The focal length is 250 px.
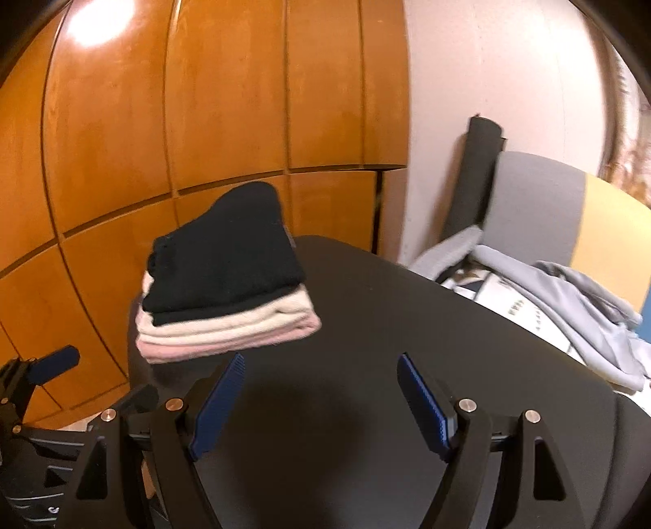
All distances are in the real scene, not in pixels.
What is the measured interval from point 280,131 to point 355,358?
699 mm

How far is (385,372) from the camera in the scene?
1.010 feet

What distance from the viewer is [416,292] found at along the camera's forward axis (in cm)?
45.9

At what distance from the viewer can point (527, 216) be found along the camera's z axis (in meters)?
0.65

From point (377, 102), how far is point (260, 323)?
3.378ft

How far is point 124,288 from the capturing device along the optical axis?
1.922 feet

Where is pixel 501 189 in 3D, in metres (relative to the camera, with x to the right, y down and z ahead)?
(0.677, -0.350, 0.712)

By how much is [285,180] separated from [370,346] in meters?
0.63

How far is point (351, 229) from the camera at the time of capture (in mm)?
1069

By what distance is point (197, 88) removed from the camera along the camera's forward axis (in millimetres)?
460

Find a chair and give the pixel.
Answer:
(570, 212)

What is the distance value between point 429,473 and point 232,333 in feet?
0.94

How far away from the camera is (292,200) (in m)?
0.82

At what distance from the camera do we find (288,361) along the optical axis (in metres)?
0.33

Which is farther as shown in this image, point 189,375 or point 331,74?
point 331,74

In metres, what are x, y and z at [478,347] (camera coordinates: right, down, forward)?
(0.244, 0.100, 0.326)

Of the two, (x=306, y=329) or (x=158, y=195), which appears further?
(x=158, y=195)

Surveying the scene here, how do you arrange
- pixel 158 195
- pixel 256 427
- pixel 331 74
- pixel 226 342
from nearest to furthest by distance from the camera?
pixel 256 427
pixel 226 342
pixel 158 195
pixel 331 74
